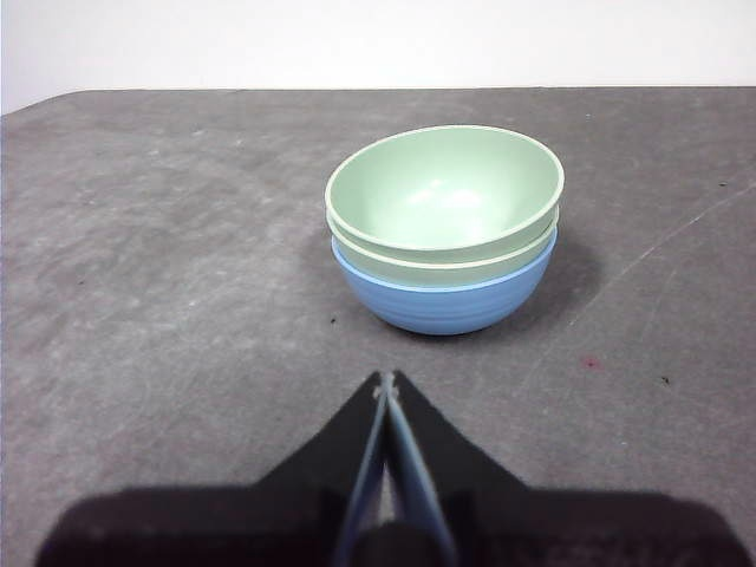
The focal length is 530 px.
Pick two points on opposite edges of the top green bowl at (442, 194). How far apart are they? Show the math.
Actual size ~ 12.6 cm
Edge pixels: (326, 194), (559, 194)
Apparent size = 559 - 326 = 233 px
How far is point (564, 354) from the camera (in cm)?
30.4
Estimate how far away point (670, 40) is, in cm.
61.1
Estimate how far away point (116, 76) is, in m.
0.864
